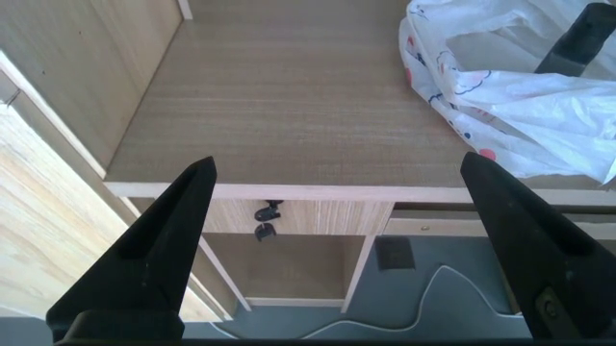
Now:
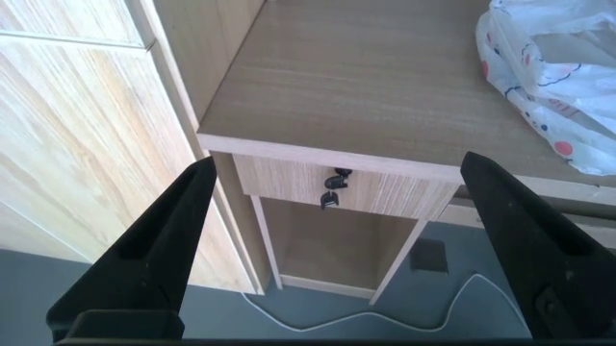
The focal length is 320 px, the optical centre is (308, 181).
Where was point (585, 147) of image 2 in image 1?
[506, 152]
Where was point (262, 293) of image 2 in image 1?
[230, 318]
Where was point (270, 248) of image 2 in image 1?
[227, 276]
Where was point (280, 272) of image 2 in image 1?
[245, 295]
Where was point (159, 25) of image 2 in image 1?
[19, 75]
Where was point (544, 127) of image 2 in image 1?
[467, 135]
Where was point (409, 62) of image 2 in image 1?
[334, 76]
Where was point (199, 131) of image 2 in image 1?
[106, 179]
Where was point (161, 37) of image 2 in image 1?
[26, 87]
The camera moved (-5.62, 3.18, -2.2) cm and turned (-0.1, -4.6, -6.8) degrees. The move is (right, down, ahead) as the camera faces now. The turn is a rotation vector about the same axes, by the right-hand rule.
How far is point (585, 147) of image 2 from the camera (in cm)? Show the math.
In image 1: (506, 152)
Lens distortion: small
Corrected for the turn = (506, 152) rotated by (0.1, 4.6, 6.8) degrees = (546, 176)
Disparity in x = 546 - 585 = -39 px
Pixels from centre = 546 - 308 = 238 px
Depth = (focal length · move right - pixels from centre · move ahead) / disparity = (320 · (-5.62) - 238 · (-2.2)) / (-39) = (-1798.4 - (-523.6)) / (-39) = -1274.8 / (-39) = 32.7 cm
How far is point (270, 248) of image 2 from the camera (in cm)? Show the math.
In image 1: (227, 276)
Lens distortion: small
Corrected for the turn = (227, 276) rotated by (0.1, 4.6, 6.8) degrees = (243, 265)
Disparity in x = 243 - 270 = -27 px
Pixels from centre = 243 - 308 = -65 px
Depth = (focal length · move right - pixels from centre · move ahead) / disparity = (320 · (-5.62) - (-65) · (-2.2)) / (-27) = (-1798.4 - 143) / (-27) = -1941.4 / (-27) = 71.9 cm
